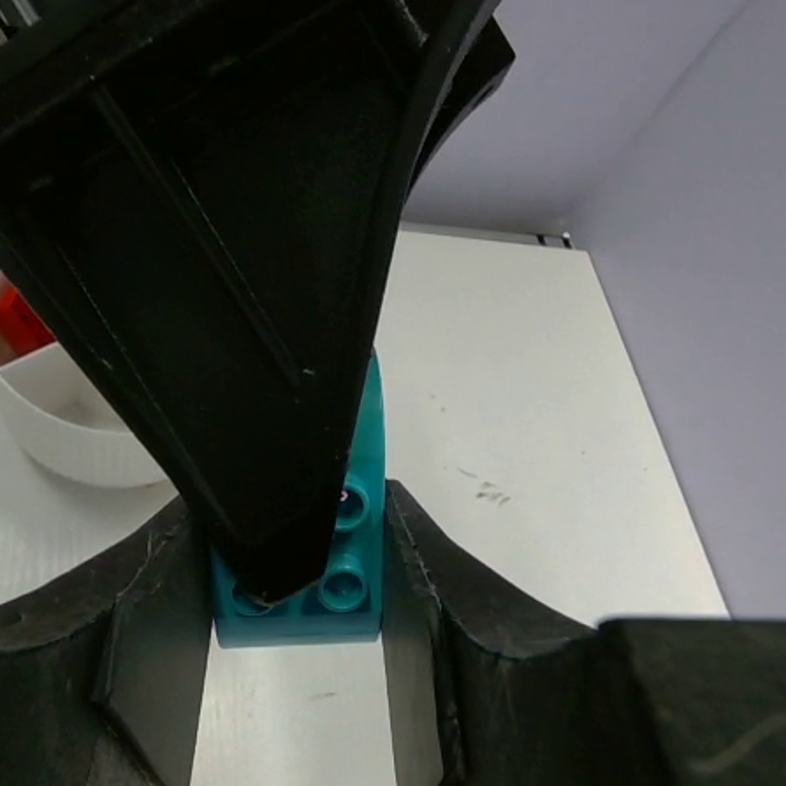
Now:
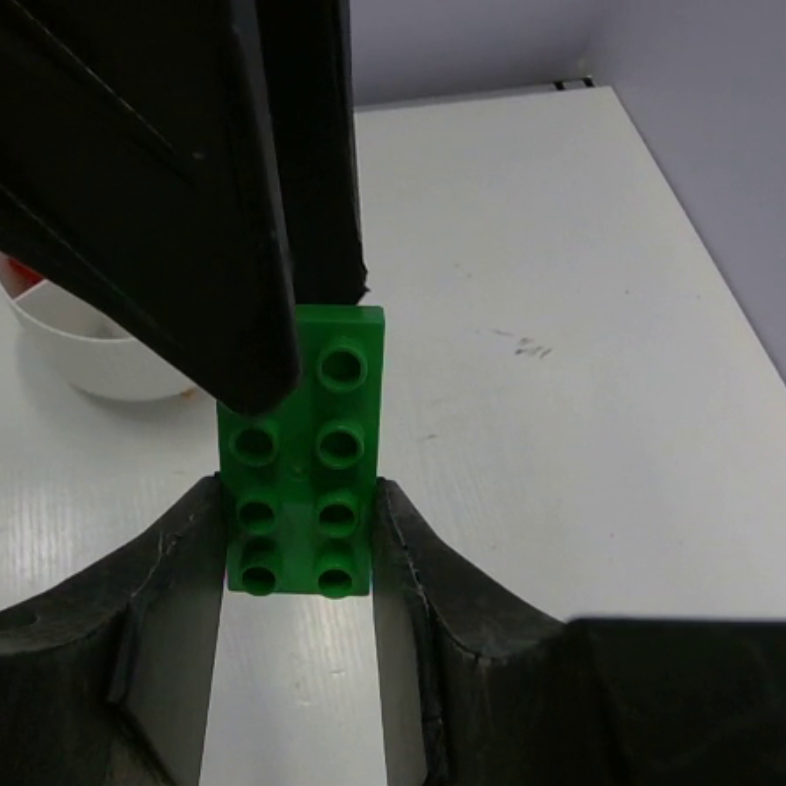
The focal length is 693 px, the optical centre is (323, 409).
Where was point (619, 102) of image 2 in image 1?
[593, 268]
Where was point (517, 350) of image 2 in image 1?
[479, 493]
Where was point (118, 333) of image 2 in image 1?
[88, 408]
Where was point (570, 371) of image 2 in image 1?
[525, 523]
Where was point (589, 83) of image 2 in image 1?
[568, 243]
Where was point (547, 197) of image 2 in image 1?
[521, 346]
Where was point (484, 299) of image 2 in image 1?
[453, 436]
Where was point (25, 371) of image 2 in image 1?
out of view
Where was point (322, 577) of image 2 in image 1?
moved
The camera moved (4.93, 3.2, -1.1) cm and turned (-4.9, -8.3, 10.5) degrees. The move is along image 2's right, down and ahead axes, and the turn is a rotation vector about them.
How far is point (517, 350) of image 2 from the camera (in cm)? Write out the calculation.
In image 1: (479, 493)
Lens distortion: small
Corrected for the turn = (479, 493) rotated by (4.9, 8.3, -10.5) degrees = (595, 396)
Parallax in x = 595 - 517 = 78 px
Pixels from centre = 595 - 323 = 272 px
Depth = (focal length * move right - pixels from centre * move ahead) / parallax = (693 * 4.93 - 272 * (-1.1)) / 78 = (3416.49 - (-299.2)) / 78 = 3715.69 / 78 = 47.6 cm
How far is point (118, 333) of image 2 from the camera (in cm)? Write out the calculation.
In image 1: (88, 408)
Lens distortion: small
Corrected for the turn = (88, 408) rotated by (4.9, 8.3, -10.5) degrees = (193, 382)
Parallax in x = 193 - 118 = 75 px
Pixels from centre = 193 - 323 = -130 px
Depth = (focal length * move right - pixels from centre * move ahead) / parallax = (693 * 4.93 - (-130) * (-1.1)) / 75 = (3416.49 - 143) / 75 = 3273.49 / 75 = 43.6 cm
